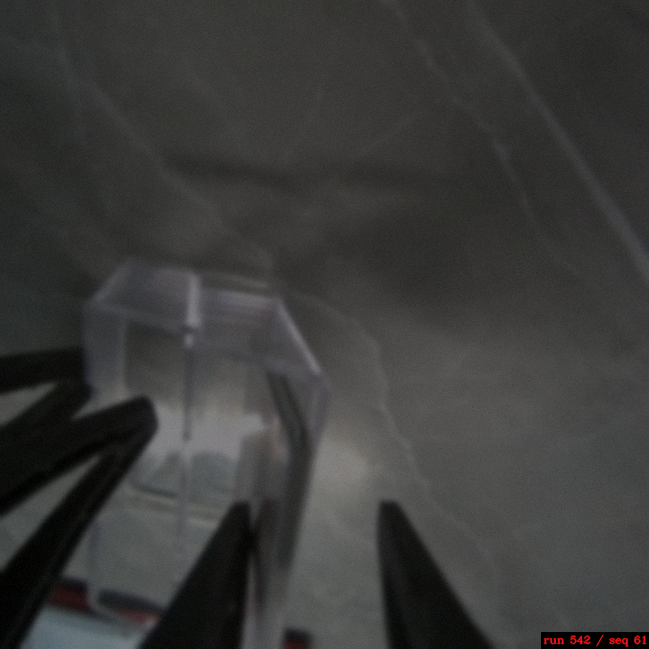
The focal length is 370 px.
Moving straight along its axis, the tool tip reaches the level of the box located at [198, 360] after 61 mm.
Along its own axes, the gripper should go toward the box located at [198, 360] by 44 mm to the left and 7 mm up.
